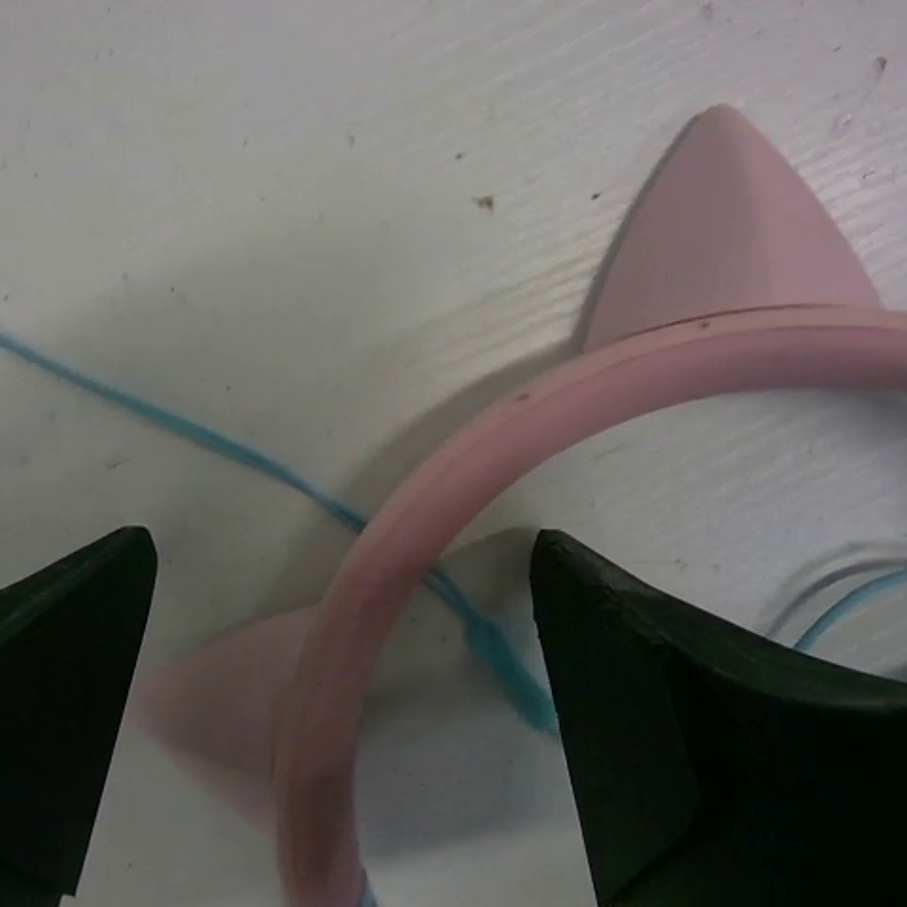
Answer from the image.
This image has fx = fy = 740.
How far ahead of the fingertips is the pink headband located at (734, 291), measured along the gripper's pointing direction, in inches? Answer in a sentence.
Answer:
The remaining forward travel before the fingers are even with the pink headband located at (734, 291) is 1.1 in.
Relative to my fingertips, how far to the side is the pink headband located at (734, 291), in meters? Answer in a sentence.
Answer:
The lateral offset of the pink headband located at (734, 291) from the gripper fingertips is 0.077 m right.
